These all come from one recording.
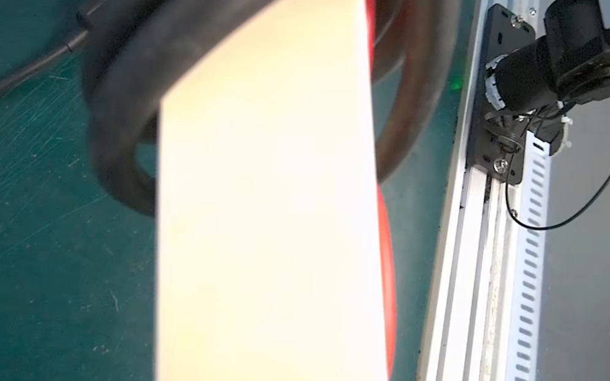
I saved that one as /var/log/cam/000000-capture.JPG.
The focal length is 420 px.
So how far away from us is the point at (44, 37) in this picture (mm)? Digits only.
275
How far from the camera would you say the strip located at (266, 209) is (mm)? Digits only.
53
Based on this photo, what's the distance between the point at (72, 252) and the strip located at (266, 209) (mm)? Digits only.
265
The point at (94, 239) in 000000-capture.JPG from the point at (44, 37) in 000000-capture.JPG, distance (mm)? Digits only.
136
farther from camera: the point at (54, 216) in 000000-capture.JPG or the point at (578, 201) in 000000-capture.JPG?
point at (578, 201) in 000000-capture.JPG
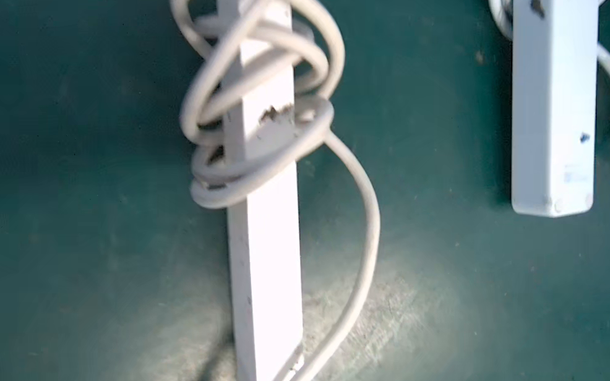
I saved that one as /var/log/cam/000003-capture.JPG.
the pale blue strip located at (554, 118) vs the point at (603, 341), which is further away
point at (603, 341)
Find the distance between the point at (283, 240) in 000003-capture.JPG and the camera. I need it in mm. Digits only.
198
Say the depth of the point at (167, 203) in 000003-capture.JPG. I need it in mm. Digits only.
219
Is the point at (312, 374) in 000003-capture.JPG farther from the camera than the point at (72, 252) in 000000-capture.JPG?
No
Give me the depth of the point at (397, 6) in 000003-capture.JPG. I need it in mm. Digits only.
252
